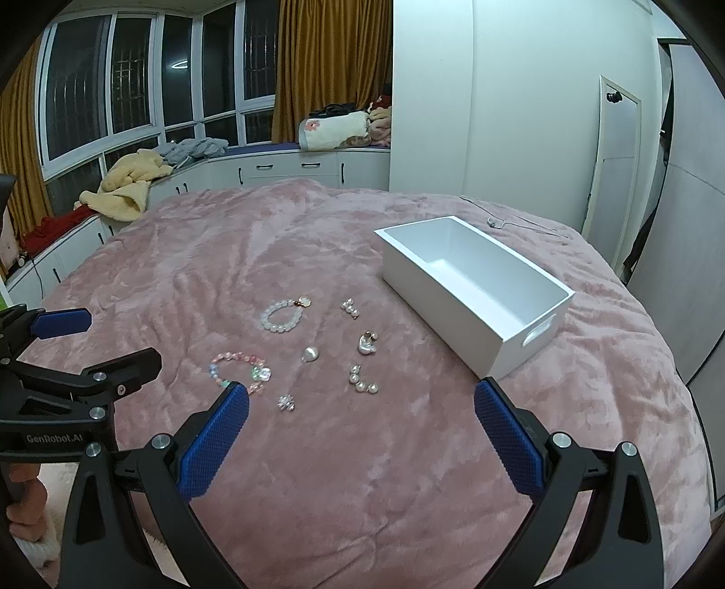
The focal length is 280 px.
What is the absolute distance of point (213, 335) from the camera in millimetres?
373

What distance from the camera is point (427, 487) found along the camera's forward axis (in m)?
0.241

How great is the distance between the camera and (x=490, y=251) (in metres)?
0.450

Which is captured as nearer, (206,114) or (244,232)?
(244,232)

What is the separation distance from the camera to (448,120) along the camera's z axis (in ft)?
3.634

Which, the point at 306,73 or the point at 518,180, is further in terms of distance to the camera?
the point at 306,73

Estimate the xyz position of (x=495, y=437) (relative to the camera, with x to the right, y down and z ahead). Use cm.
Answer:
(4.9, 5.1, 8.6)

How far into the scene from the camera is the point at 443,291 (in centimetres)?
35.1

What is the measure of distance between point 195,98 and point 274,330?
3.047 m

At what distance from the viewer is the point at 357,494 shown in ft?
0.763

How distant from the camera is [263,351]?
358 mm

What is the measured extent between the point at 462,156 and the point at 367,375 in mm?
1295

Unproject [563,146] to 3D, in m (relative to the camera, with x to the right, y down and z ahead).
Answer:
(1.107, -0.848, 1.051)

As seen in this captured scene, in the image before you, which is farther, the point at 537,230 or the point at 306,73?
the point at 306,73

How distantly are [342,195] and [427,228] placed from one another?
1.463 ft

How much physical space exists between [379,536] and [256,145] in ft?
8.635

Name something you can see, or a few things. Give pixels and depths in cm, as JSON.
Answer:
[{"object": "white box", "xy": [476, 290], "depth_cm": 49.4}]

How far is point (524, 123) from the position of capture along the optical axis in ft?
3.420
